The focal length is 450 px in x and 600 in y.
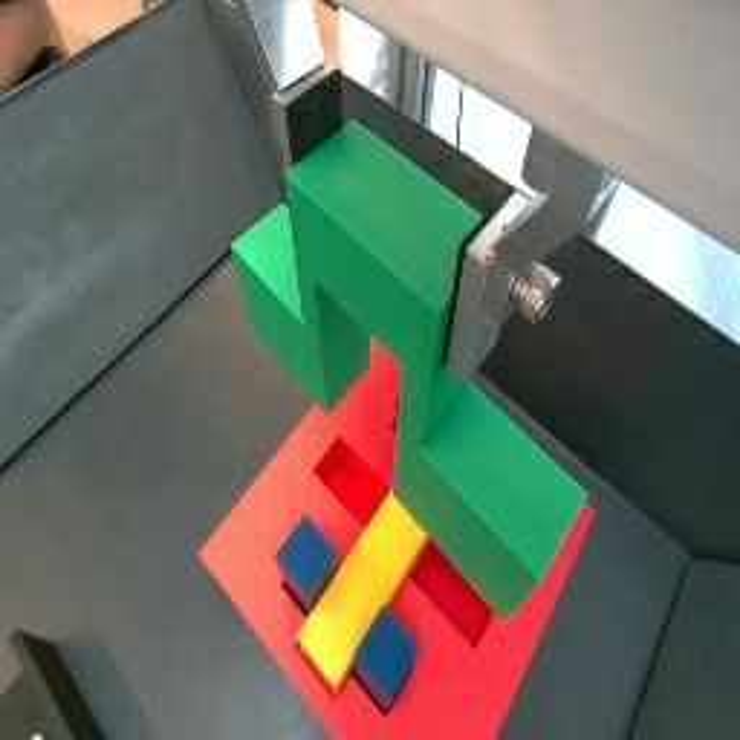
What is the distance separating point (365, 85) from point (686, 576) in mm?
452

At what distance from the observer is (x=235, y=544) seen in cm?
35.6

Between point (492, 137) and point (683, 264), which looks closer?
point (683, 264)

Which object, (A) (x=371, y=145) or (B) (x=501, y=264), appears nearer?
(B) (x=501, y=264)

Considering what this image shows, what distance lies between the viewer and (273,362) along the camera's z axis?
1.604ft

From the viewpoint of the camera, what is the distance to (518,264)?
10.3 cm

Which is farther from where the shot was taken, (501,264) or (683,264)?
(683,264)

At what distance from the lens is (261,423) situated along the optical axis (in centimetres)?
46.0

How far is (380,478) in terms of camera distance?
0.382 m

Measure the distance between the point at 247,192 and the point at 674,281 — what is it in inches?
18.53

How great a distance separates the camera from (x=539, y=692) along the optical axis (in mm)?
363

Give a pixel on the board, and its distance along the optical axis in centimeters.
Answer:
(524, 643), 32.8 centimeters

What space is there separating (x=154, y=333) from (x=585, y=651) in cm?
48.6

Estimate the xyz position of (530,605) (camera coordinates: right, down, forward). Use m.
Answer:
(0.127, 0.134, 0.339)

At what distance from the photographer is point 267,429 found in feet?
1.501

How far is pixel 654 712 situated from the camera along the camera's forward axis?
0.345 metres

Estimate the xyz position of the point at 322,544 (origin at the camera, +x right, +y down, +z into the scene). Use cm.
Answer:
(-2.7, 8.8, 30.3)

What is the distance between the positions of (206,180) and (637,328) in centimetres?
46.6
